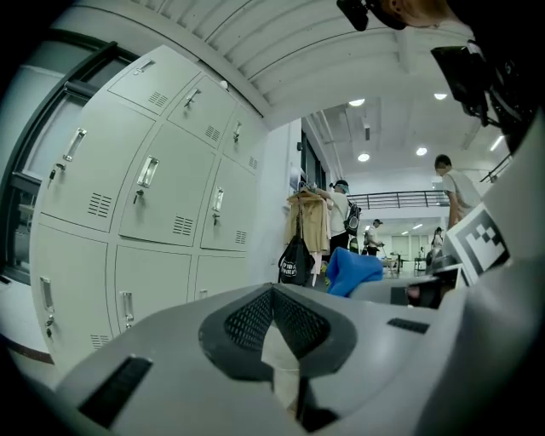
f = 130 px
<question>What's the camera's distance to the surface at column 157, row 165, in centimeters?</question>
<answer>34.3 cm</answer>
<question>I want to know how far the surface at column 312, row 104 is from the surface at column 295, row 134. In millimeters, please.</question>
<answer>1373 mm</answer>
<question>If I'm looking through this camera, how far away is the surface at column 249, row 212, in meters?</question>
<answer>0.714 m</answer>
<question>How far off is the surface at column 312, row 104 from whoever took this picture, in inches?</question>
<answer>48.7 in</answer>
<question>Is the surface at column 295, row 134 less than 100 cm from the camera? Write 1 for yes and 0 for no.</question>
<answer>0</answer>
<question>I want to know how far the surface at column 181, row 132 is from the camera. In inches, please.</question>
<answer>15.8 in</answer>
